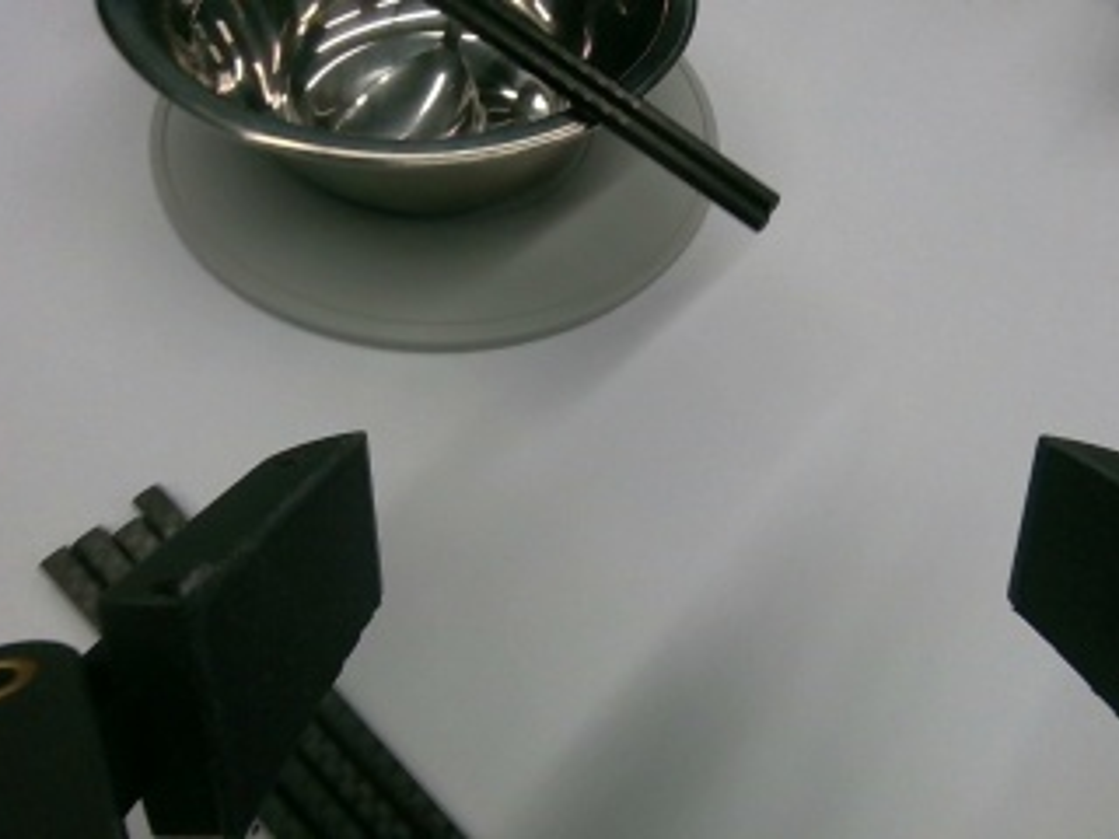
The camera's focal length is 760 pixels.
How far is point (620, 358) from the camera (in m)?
0.19
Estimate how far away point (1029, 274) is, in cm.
22.6
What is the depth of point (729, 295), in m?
0.21
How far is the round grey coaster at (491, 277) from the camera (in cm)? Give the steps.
Actual span ≈ 13.4 cm
Opposite edges: (171, 218), (684, 251)
Apparent span = √((684 − 171)² + (251 − 218)²) = 514 px
Distance from the camera = focal length × actual span ÷ apparent span = 760 × 13.4 ÷ 514 = 19.8 cm
